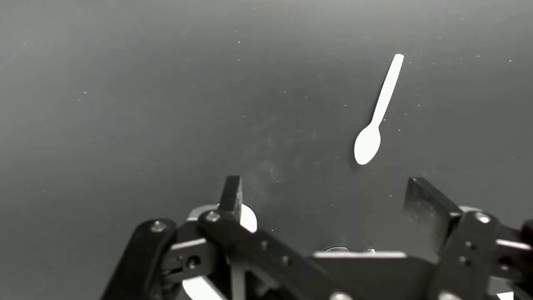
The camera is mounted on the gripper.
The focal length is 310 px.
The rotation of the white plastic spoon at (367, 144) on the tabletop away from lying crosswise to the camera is 73 degrees.
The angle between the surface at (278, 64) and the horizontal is 0 degrees.
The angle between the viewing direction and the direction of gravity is 22 degrees.
